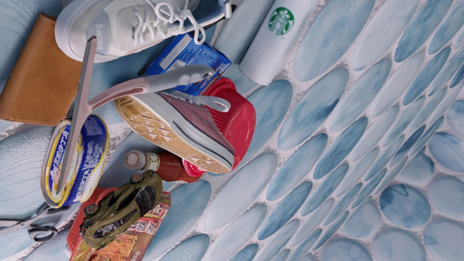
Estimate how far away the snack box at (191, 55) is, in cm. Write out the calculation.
Endpoints: (139, 74), (231, 61)
Physical span ~ 14.4 cm
Span in pixels = sqrt((231 - 139)**2 + (74 - 61)**2) = 93 px
Focal length ~ 530 px
Distance from the camera = focal length * physical span / span in pixels = 530 * 14.4 / 93 = 82.1 cm
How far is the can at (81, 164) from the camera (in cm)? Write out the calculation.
Endpoints: (90, 114), (64, 206)
Physical span ~ 13.4 cm
Span in pixels = sqrt((90 - 64)**2 + (206 - 114)**2) = 96 px
Distance from the camera = focal length * physical span / span in pixels = 530 * 13.4 / 96 = 74.0 cm
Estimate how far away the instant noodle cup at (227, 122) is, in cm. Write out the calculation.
Endpoints: (228, 78), (195, 177)
Physical span ~ 18.9 cm
Span in pixels = sqrt((228 - 195)**2 + (177 - 78)**2) = 104 px
Distance from the camera = focal length * physical span / span in pixels = 530 * 18.9 / 104 = 96.3 cm
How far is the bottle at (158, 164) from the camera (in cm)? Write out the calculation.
Endpoints: (127, 152), (200, 177)
Physical span ~ 13.8 cm
Span in pixels = sqrt((200 - 127)**2 + (177 - 152)**2) = 77 px
Distance from the camera = focal length * physical span / span in pixels = 530 * 13.8 / 77 = 95.0 cm
